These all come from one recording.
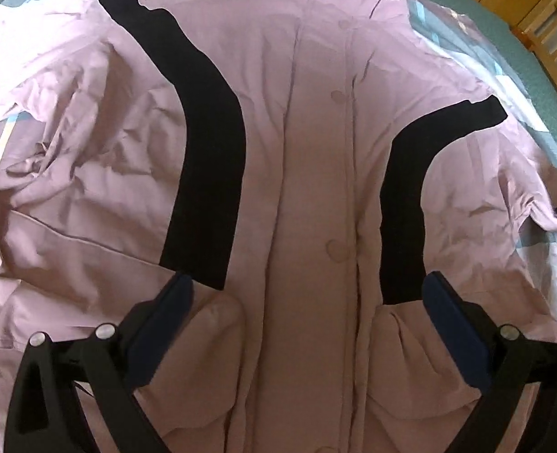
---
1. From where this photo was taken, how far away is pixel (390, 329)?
7 in
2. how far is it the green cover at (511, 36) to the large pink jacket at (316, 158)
51 in
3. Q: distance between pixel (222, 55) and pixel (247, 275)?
8 in
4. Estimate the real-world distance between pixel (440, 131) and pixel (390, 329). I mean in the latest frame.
9 in
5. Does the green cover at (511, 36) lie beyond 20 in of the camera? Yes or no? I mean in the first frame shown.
yes
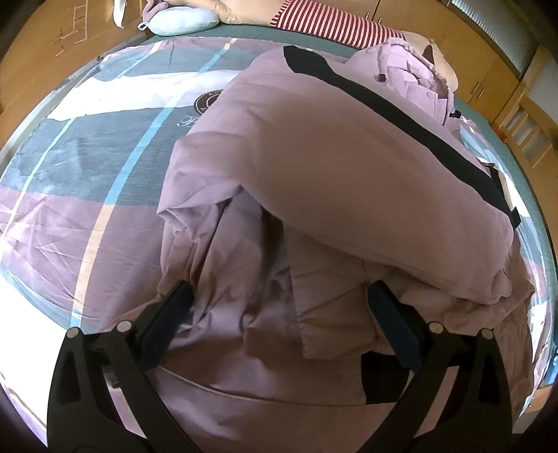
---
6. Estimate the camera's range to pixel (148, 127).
8 in
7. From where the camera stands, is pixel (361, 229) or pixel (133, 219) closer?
pixel (361, 229)
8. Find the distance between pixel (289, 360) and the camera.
4 in
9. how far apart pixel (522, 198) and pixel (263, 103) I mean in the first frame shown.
12 in
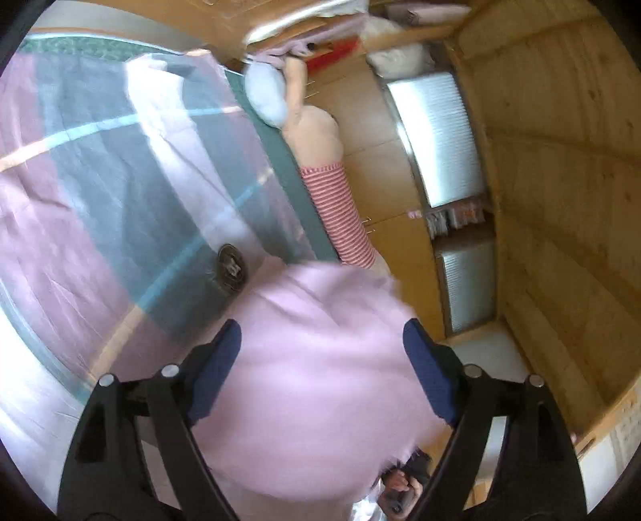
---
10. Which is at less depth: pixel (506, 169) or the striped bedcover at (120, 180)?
the striped bedcover at (120, 180)
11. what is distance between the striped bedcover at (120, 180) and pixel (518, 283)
63 in
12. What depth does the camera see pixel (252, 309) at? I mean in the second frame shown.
4 in
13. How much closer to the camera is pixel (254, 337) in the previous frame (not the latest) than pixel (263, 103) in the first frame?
5 in
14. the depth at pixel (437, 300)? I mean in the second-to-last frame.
4 in
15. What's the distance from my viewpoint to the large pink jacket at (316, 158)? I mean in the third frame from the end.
9 in
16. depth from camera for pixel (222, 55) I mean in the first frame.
9 in
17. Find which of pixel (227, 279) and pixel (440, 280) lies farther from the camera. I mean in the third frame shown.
pixel (440, 280)
